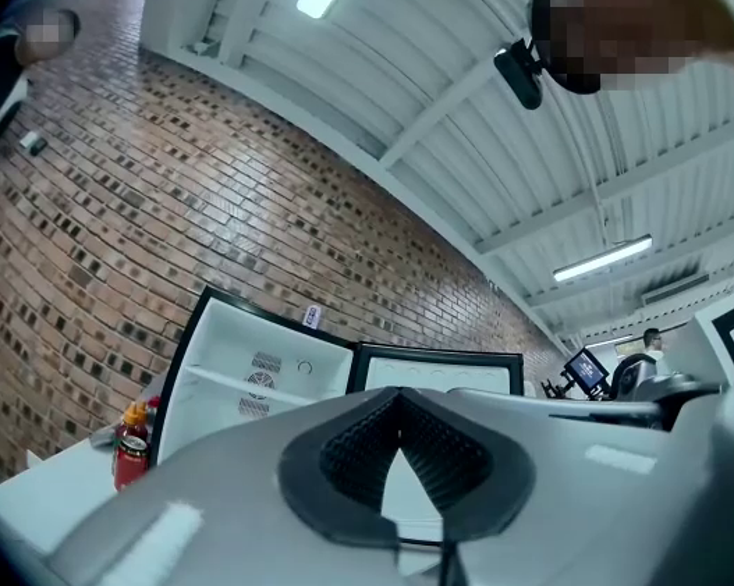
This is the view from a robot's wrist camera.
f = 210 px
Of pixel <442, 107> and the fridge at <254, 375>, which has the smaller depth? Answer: fridge at <254, 375>
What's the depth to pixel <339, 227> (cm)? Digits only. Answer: 113.3
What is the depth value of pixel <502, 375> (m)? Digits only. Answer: 0.410
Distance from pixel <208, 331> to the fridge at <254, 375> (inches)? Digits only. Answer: 8.2
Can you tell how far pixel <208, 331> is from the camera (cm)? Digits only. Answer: 45.6
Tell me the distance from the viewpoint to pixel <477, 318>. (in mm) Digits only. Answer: 1714
